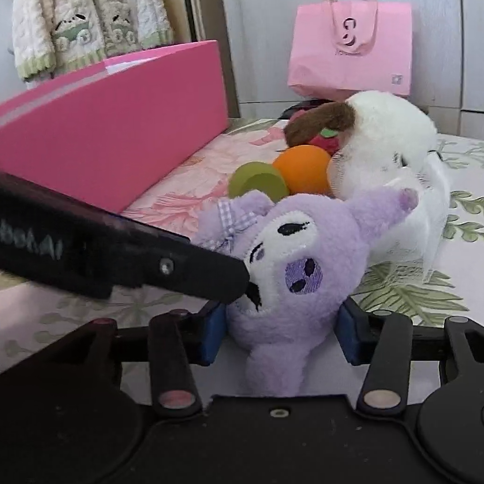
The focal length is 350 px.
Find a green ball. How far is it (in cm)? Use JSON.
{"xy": [255, 174], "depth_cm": 21.8}
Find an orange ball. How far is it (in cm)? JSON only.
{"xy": [302, 166], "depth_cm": 23.2}
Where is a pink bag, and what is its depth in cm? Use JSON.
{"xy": [349, 48], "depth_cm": 76.7}
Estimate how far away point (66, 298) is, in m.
0.184
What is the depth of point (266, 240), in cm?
13.3
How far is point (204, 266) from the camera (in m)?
0.105
